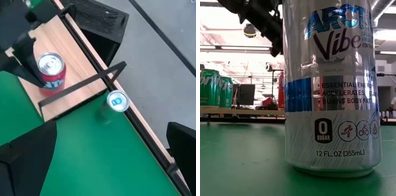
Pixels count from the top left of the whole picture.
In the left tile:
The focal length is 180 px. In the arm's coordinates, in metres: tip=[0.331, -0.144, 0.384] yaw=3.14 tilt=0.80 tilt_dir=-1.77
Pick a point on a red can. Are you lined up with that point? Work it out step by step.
Red can: at (50, 70)
Spot straight below the gripper: (71, 167)
Error right in the image ≈ -0.062 m
Error up in the image ≈ 0.168 m
Image right, in the arm's axes = (cos(yaw), sin(yaw)) = (cos(3.14), sin(3.14)) = (-1.000, 0.002)
Image up, in the arm's axes = (-sin(yaw), cos(yaw)) = (-0.002, -1.000)
Move = error right * image right + error up * image up = -0.062 * (-1.000, 0.002) + 0.168 * (-0.002, -1.000) = (0.062, -0.168) m
New position = tip + move = (0.331, -0.144) + (0.062, -0.168) = (0.393, -0.312) m
Length of the move = sqrt(0.062^2 + (-0.168)^2) = 0.179 m
Lined up (within 0.02 m)? 0.179 >= 0.02, so no
